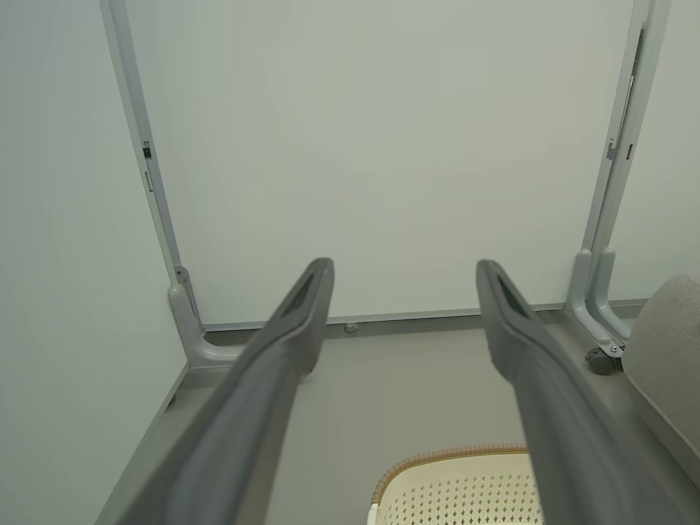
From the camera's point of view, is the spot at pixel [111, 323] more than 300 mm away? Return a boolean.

True

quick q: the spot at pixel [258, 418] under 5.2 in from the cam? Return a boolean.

True

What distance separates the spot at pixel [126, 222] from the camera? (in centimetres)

59.1 cm

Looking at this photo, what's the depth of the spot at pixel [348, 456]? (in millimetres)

654 mm

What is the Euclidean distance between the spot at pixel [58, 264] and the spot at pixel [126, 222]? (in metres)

0.145 m

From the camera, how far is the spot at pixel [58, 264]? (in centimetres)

46.1 cm

